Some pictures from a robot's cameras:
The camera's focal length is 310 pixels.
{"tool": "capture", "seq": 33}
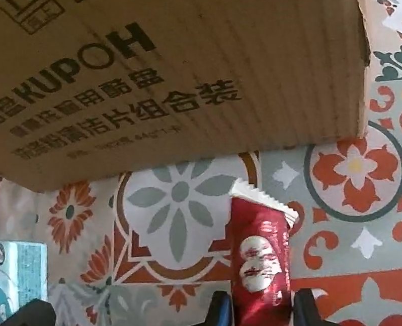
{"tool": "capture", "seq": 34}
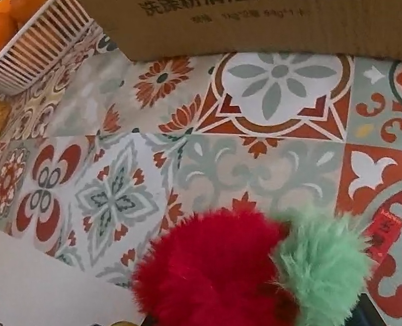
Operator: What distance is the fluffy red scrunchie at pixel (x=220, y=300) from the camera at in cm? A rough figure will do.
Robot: 9
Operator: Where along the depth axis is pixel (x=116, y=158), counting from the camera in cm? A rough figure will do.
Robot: 22
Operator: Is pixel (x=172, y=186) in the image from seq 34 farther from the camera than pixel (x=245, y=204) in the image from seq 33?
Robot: Yes.
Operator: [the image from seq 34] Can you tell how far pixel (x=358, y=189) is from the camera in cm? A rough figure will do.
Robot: 13
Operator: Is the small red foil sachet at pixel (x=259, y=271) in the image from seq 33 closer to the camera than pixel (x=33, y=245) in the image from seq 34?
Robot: Yes.
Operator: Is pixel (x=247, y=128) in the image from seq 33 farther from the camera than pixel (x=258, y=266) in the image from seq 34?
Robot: Yes.
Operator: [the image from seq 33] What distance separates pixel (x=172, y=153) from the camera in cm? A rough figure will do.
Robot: 16
